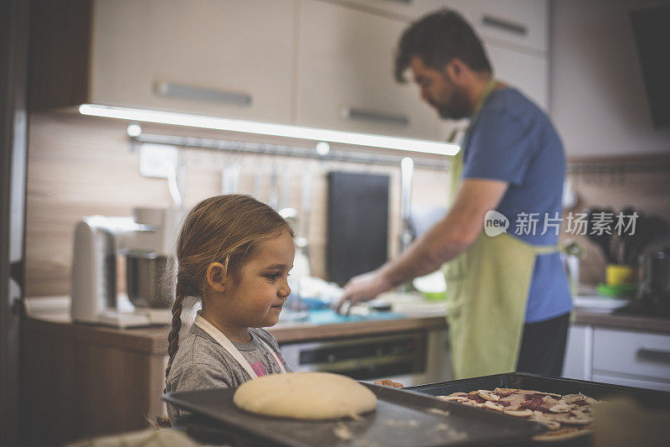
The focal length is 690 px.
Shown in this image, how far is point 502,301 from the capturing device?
181cm

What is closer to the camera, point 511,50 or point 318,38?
point 318,38

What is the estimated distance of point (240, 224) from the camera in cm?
108

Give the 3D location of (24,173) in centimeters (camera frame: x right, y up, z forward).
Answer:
(-85, 14, 189)

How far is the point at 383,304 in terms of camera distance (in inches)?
84.4

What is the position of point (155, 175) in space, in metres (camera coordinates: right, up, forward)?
(-0.55, 0.15, 2.13)

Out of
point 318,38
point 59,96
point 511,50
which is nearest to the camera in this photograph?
point 59,96

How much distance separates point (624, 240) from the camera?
2.44 metres

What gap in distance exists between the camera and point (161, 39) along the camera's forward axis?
173cm

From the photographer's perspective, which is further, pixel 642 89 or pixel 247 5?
pixel 642 89

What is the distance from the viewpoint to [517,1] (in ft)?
8.58

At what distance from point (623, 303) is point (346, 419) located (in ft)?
6.49

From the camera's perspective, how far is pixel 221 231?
1075 mm

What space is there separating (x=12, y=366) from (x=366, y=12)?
1464 mm

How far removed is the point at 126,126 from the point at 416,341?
3.53ft

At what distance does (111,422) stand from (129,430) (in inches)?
3.0

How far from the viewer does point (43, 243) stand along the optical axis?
6.34ft

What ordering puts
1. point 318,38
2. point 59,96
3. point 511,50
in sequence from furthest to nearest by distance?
point 511,50 > point 318,38 > point 59,96

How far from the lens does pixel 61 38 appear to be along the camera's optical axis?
176cm

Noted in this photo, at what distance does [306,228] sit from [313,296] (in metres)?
0.35

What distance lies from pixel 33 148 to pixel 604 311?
5.79 ft

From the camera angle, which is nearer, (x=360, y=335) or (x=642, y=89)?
(x=360, y=335)

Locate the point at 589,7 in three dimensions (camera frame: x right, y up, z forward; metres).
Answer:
(1.01, 0.86, 2.75)
